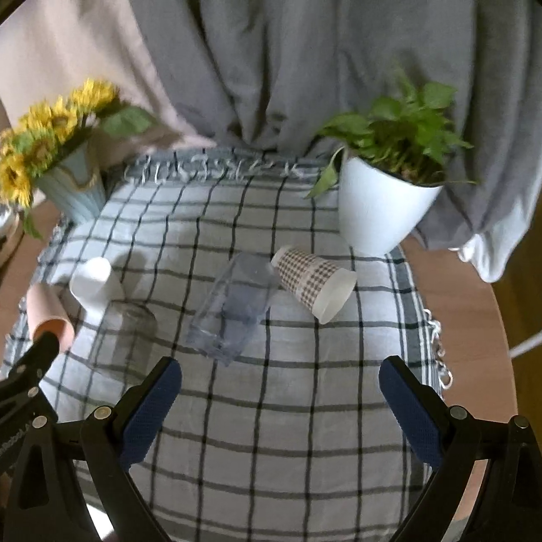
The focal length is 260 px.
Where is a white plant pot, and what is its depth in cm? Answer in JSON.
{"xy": [381, 207], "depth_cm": 29.3}
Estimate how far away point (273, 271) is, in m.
0.315
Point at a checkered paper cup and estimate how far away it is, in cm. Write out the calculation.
Location: (321, 284)
Edge pixels: (294, 295), (328, 261)
Span in pixels = √((328 - 294)² + (295 - 261)²) = 48 px
Physical span ≈ 5.6 cm
Depth = focal length × physical span / span in pixels = 260 × 5.6 / 48 = 30.3 cm
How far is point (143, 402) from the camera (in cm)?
7.5
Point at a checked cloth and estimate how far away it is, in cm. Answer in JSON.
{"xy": [286, 445], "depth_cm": 24.6}
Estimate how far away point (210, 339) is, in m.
0.256
